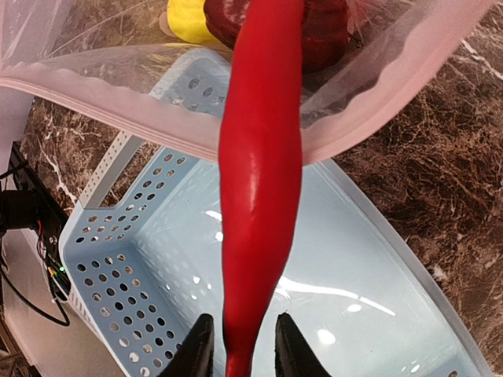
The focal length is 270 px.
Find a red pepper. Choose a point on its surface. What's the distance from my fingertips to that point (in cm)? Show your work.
Where the fingertips would meet: at (245, 325), depth ≈ 9.4 cm
Red pepper: at (261, 145), depth ≈ 5.8 cm
Ahead = object depth − fingertip depth = 5.8 − 9.4 = -3.6 cm
Right of the fingertips ≈ 0.3 cm
Down from the fingertips ≈ -6.1 cm
Distance = √(ahead² + right² + down²) = √((-3.6)² + 0.3² + (-6.1)²) = 7.1 cm
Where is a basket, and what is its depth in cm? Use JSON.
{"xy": [365, 304], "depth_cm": 17.3}
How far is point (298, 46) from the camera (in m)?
0.064
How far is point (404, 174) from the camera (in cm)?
16.8
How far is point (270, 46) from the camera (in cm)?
6.1
